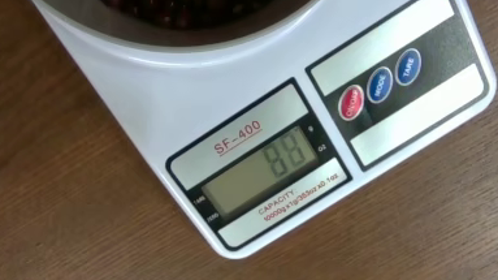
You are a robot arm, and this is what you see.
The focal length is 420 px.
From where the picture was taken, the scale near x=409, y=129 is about 19 cm away.
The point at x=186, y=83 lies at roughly 18 cm from the camera.
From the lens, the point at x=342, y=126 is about 19 cm away.
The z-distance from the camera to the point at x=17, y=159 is 21 cm.
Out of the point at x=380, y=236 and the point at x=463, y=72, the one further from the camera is the point at x=380, y=236.
